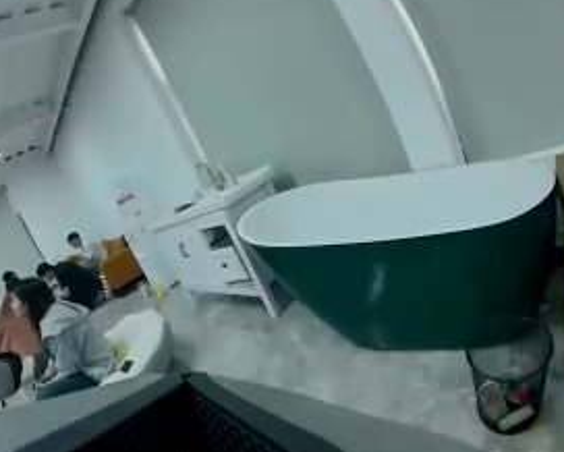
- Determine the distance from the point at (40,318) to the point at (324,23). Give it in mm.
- About 2189 millimetres
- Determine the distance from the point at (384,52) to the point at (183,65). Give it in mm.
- About 1530 millimetres
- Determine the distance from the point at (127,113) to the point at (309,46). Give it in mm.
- About 1879 millimetres
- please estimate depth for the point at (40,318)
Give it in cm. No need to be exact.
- About 131 centimetres
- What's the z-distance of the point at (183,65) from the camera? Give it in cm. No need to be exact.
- About 215 centimetres
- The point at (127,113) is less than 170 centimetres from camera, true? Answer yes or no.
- No
